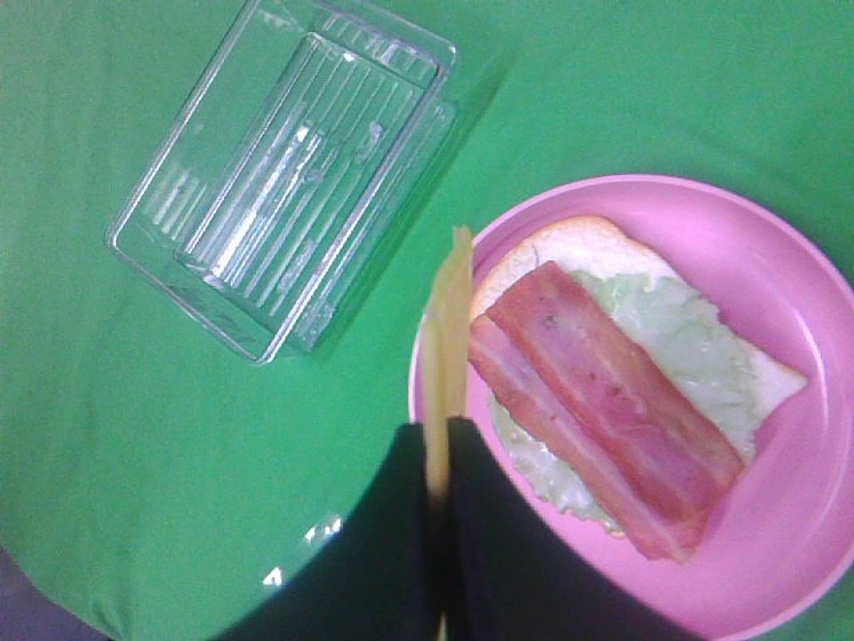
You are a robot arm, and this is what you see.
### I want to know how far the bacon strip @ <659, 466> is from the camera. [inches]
12 in

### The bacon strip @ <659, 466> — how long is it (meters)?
0.13 m

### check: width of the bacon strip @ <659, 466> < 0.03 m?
no

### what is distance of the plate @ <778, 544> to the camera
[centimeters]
29 cm

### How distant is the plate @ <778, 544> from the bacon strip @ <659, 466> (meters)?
0.06 m

